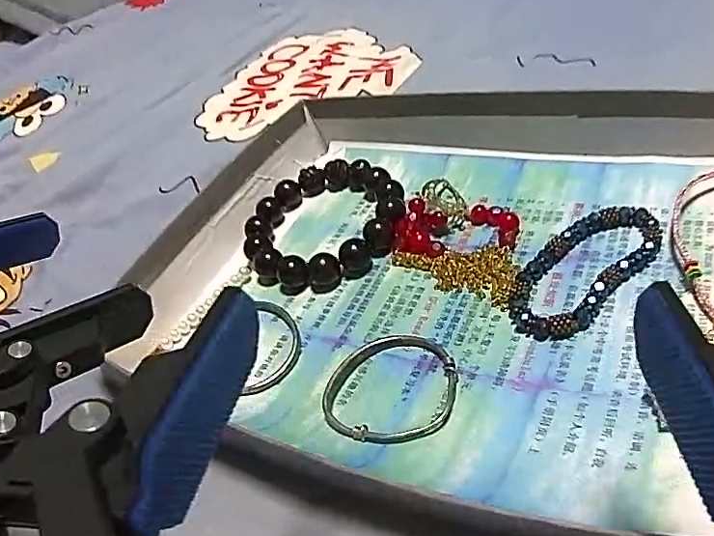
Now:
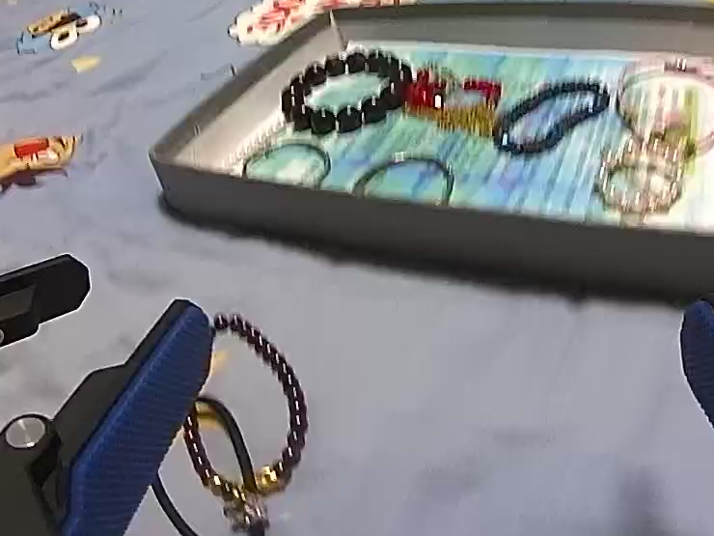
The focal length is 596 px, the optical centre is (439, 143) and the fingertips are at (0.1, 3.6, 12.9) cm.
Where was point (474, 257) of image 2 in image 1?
[482, 533]
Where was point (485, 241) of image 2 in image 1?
[497, 514]
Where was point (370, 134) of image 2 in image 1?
[350, 296]
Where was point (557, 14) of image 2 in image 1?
[588, 108]
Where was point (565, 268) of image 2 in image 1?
out of view
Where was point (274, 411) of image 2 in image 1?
out of view
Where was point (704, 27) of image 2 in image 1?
out of view
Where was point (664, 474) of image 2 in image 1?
out of view
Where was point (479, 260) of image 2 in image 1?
out of view
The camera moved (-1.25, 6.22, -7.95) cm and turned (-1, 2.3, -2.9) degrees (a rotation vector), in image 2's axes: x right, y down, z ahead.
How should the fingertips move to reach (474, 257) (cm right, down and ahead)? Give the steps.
Match in image 1: (482, 533)
Lens distortion: too large to triangulate
Estimated depth ≈ 21.7 cm
Right of the camera = (x − centre x) × depth ÷ focal length = (474 − 439) × 21.7 ÷ 596 = 1.3 cm
Down from the camera = (y − centre y) × depth ÷ focal length = (257 − 143) × 21.7 ÷ 596 = 4.2 cm
Offset = (right, down, depth) − fingertips = (1.3, 4.2, 21.7) − (0.1, 3.6, 12.9) = (1.2, 0.6, 8.8) cm
Between the fingers? no
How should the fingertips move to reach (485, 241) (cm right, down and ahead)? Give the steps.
Match in image 1: (497, 514)
Lens distortion: too large to triangulate
Estimated depth ≈ 21.0 cm
Right of the camera = (x − centre x) × depth ÷ focal length = (485 − 439) × 21.0 ÷ 596 = 1.6 cm
Down from the camera = (y − centre y) × depth ÷ focal length = (241 − 143) × 21.0 ÷ 596 = 3.5 cm
Offset = (right, down, depth) − fingertips = (1.6, 3.5, 21.0) − (0.1, 3.6, 12.9) = (1.5, -0.1, 8.1) cm
Between the fingers? no
